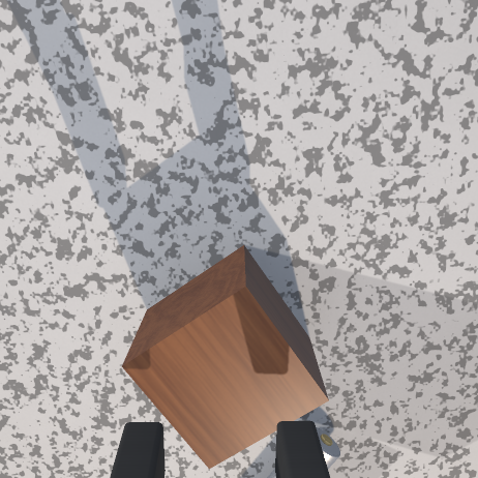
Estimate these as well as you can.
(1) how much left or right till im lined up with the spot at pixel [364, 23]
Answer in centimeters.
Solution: Right by 4.3 centimeters
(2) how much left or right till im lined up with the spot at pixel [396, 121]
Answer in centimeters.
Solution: Right by 5.5 centimeters
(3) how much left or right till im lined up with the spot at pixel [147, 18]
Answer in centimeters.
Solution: Left by 2.0 centimeters
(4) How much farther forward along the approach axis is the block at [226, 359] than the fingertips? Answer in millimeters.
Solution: 20 millimeters
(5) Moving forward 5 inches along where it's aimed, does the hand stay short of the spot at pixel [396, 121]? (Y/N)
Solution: N
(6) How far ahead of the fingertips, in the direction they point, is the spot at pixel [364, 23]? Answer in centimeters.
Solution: 6.1 centimeters
